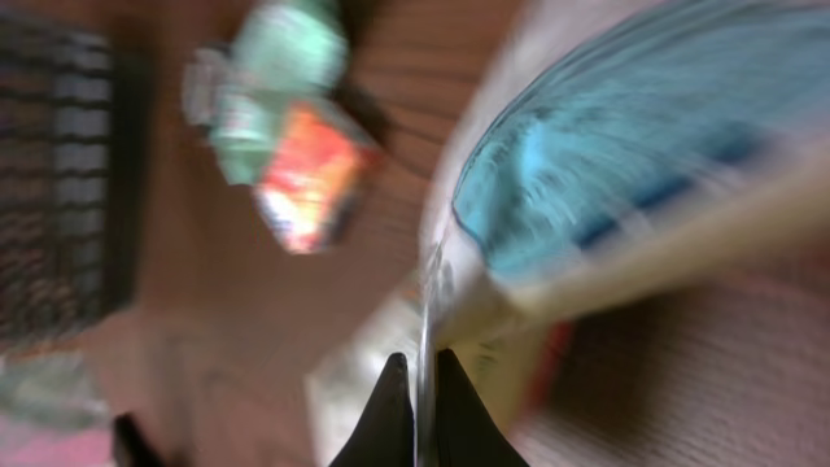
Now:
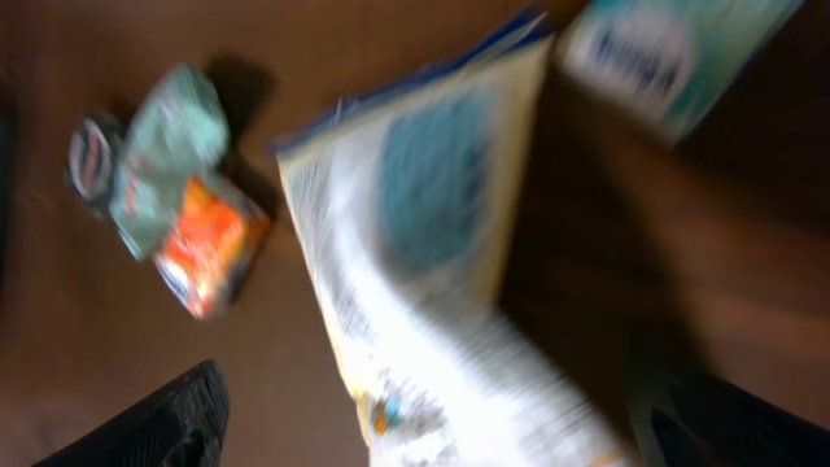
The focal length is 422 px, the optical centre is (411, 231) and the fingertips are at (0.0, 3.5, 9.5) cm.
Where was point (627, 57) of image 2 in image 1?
out of view
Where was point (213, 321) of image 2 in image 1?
[312, 257]
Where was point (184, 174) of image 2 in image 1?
[292, 94]
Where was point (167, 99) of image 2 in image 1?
[277, 5]
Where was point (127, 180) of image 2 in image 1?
[232, 101]
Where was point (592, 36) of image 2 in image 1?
out of view
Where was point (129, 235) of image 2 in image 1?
[228, 159]
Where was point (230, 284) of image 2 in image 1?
[335, 221]
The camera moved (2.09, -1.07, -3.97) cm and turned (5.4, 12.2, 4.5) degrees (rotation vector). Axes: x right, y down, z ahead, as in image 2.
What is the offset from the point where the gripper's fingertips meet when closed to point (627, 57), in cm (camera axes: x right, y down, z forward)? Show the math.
Same point in image 1: out of view, so can't triangulate
Depth ≈ 13.5 cm
Right of the camera = (x - centre x) * depth / focal length = (627 - 411) * 13.5 / 422 = 6.9 cm
Down from the camera = (y - centre y) * depth / focal length = (57 - 231) * 13.5 / 422 = -5.6 cm
From the fingertips = (right, down, depth) - fingertips = (6.9, -5.6, 13.5) - (0.0, 3.5, 9.5) = (6.9, -9.1, 4.0) cm
Between the fingers? no
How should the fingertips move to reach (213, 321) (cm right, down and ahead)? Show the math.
Same point in image 1: (312, 257)
Lens distortion: small
Without the rotation = (312, 257) rotated by (-5.4, -12.2, -4.5) degrees = (213, 313)
Parallax in y = 313 - 321 = -8 px, too small to triangulate
Depth ≈ 27.8 cm
Right of the camera = (x - centre x) * depth / focal length = (213 - 411) * 27.8 / 422 = -13.0 cm
Down from the camera = (y - centre y) * depth / focal length = (321 - 231) * 27.8 / 422 = 5.9 cm
From the fingertips = (right, down, depth) - fingertips = (-13.0, 5.9, 27.8) - (0.0, 3.5, 9.5) = (-13.0, 2.4, 18.3) cm
Between the fingers? no
